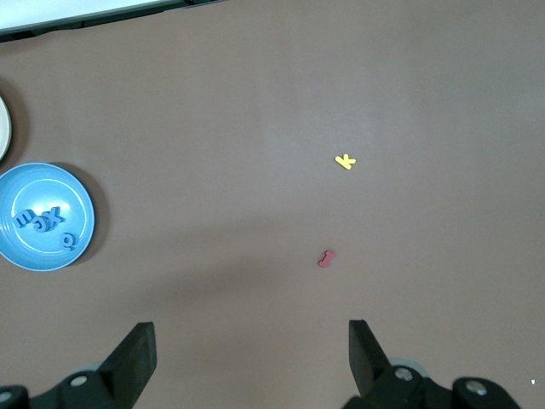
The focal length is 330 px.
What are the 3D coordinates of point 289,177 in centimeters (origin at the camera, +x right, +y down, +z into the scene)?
(2.9, -5.2, 60.6)

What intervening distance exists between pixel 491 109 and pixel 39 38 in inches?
32.58

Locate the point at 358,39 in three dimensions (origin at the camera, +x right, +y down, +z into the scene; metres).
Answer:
(0.151, -0.297, 0.585)

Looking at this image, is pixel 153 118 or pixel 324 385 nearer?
pixel 153 118

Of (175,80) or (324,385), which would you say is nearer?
(175,80)

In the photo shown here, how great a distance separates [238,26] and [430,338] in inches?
26.83

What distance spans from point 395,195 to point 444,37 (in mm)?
293

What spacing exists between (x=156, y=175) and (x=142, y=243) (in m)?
0.129

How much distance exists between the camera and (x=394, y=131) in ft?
1.960

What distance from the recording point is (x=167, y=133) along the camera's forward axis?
60.0cm

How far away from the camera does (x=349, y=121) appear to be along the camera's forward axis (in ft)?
1.957

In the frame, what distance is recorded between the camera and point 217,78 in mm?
592

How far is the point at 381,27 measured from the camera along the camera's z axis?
583mm

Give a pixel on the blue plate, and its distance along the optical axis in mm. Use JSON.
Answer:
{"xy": [77, 192], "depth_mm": 602}

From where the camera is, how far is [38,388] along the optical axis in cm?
64.1

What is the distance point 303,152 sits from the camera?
1.974ft

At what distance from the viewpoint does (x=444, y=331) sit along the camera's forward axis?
0.627 m
